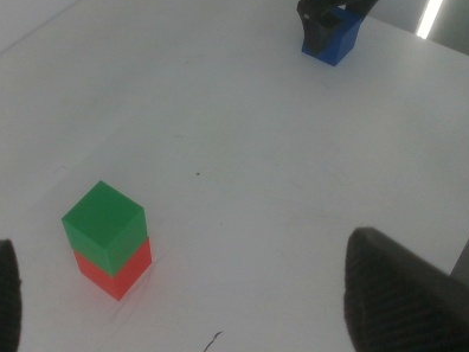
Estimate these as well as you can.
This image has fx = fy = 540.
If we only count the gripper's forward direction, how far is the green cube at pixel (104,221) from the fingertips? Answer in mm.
284
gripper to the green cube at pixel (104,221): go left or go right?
left
